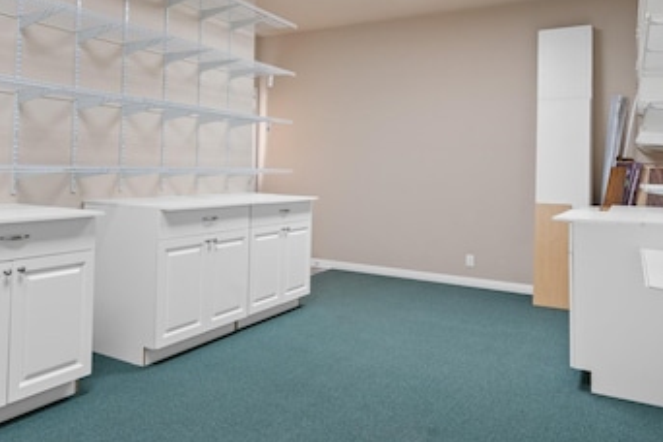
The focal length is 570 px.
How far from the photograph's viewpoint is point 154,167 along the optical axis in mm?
3625

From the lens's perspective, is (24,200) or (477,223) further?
(477,223)

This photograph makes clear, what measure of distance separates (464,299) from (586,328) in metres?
2.06

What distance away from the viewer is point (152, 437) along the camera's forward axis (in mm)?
2292

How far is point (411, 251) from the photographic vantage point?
603 centimetres

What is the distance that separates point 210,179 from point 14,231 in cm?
235

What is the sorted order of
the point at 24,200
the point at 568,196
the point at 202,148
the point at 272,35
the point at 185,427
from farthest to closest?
the point at 272,35 > the point at 568,196 > the point at 202,148 > the point at 24,200 > the point at 185,427

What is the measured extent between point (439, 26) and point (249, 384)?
4.25 m

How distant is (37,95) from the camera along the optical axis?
2.86 metres

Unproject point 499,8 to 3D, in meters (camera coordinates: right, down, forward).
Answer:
(1.53, -2.00, 5.57)

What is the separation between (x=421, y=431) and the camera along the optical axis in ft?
8.47

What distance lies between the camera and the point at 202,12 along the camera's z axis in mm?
4103

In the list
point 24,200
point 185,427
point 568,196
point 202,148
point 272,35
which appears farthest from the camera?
point 272,35

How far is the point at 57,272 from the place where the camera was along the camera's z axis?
2410mm

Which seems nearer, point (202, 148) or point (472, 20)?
point (202, 148)

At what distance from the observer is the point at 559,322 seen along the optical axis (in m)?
4.63

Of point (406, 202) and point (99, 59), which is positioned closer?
point (99, 59)

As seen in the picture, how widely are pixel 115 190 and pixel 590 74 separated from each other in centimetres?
399

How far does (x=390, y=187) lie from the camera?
6.11 meters

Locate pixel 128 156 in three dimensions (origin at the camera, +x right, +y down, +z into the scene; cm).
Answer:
(-136, -43, 363)

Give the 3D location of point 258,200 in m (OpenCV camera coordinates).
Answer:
(-0.52, -0.15, 3.96)

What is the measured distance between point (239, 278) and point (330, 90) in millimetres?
3272

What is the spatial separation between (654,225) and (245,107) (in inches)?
117
